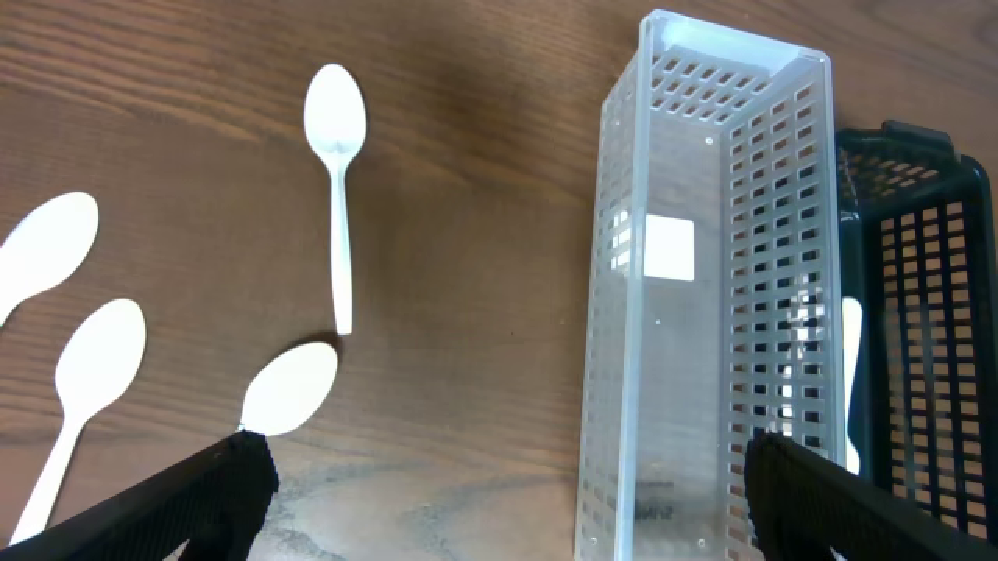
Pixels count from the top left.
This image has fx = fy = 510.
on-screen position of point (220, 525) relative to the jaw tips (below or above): below
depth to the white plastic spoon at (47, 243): 28.0 cm
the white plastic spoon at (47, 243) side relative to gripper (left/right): left
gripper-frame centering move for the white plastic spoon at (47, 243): 25.4 cm left, 3.2 cm down
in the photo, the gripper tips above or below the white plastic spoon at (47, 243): below
